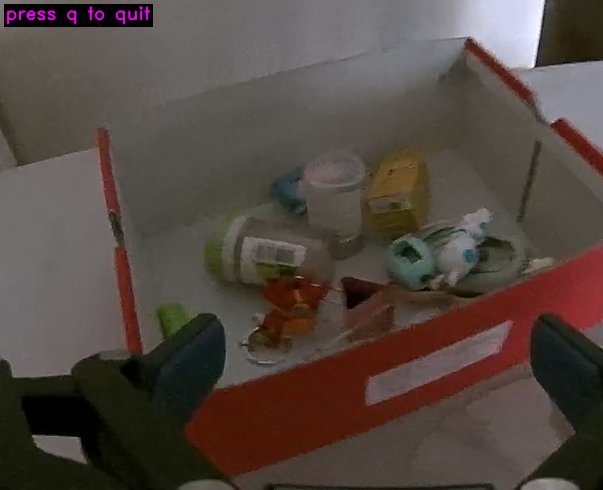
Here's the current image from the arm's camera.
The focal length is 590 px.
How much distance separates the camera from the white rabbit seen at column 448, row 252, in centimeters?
33.4 cm
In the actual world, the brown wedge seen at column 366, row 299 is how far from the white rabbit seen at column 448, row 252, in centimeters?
5.5 cm
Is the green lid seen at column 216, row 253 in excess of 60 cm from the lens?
no
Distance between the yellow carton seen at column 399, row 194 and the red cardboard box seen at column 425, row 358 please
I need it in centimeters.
13.6 cm
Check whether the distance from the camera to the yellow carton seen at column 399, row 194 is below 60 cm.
yes
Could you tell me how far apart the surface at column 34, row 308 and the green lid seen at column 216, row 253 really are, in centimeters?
15.0 cm
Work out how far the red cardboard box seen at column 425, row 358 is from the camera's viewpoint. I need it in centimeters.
26.8 cm
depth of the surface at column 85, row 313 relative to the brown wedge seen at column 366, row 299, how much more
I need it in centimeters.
5.8 cm
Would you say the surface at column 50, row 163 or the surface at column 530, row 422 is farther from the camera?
the surface at column 50, row 163
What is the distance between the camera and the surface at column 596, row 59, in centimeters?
194.2 cm
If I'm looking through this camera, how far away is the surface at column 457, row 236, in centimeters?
34.1 cm
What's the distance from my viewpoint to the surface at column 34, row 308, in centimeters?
39.4 cm
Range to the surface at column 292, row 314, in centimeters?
34.3 cm
